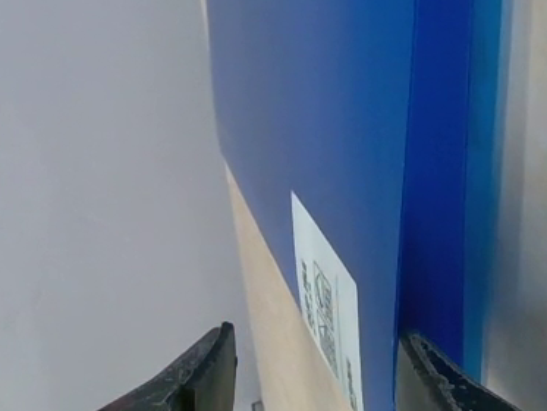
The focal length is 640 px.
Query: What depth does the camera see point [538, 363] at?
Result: 11.4 centimetres.
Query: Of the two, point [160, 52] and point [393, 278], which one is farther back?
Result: Point [160, 52].
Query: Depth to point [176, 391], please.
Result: 10.0 centimetres.
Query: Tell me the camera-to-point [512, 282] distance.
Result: 11.8 centimetres.
